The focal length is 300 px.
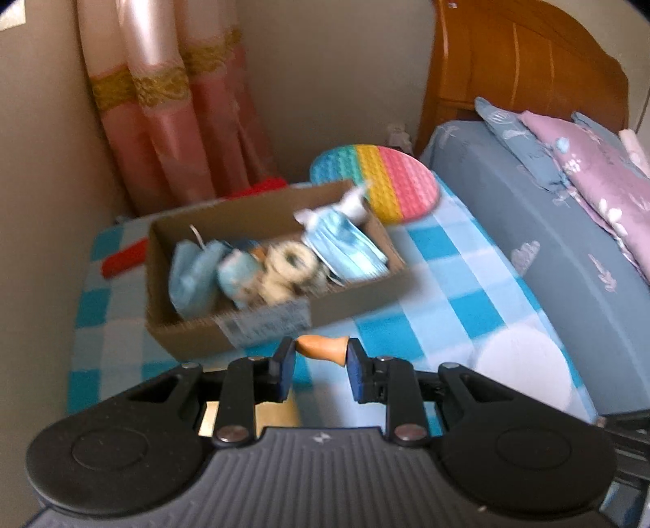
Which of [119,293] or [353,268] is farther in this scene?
[119,293]

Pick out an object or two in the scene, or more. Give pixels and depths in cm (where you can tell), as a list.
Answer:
- pale blue doll [240,272]: 27.4 cm
- cream hair ring [291,260]
- cardboard box [195,335]: 22.9 cm
- bed [549,228]: 57.8 cm
- rainbow pop-it mat [378,183]: 42.9 cm

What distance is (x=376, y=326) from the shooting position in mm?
296

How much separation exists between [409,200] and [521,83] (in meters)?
1.02

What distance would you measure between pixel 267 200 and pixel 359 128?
0.95 m

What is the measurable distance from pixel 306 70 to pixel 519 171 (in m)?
0.76

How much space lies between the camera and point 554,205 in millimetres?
634

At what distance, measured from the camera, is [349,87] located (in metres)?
0.95

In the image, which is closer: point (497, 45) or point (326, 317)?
point (326, 317)

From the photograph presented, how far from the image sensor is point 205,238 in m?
0.32

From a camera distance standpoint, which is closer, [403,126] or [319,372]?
[319,372]

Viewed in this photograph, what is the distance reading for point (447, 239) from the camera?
0.38 m

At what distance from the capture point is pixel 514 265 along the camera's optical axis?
2.323 ft

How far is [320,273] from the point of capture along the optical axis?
0.960 feet

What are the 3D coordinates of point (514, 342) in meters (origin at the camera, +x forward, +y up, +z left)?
(0.205, -0.056, -0.156)

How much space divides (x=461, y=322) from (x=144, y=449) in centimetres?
31.3

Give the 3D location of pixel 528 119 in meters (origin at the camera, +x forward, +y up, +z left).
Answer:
(0.719, 0.499, -0.675)

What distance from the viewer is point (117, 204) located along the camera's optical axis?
45.5cm
